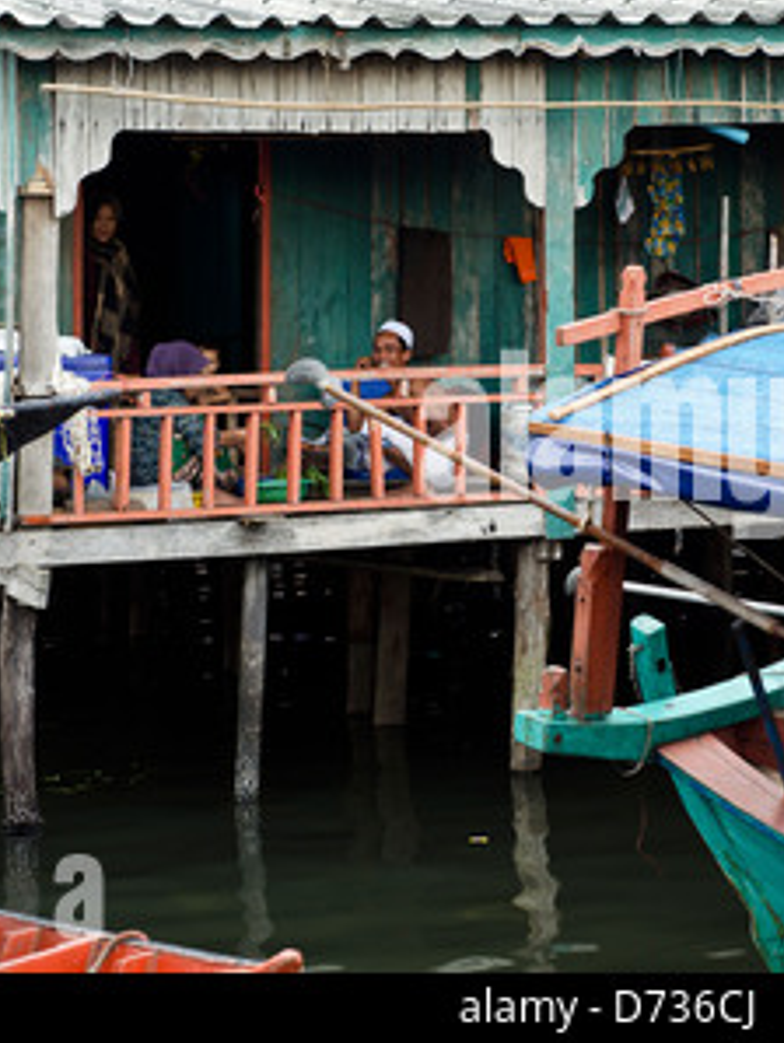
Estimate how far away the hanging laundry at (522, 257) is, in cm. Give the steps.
Edge pixels: (518, 235), (522, 284)
Real size: about 34.2 cm
Size in the image = sqrt((522 - 518)^2 + (284 - 235)^2) = 49 px
Focal length: about 2690 px
Depth = focal length * real size / size in the image = 2690 * 34.2 / 49 = 1877.5 cm
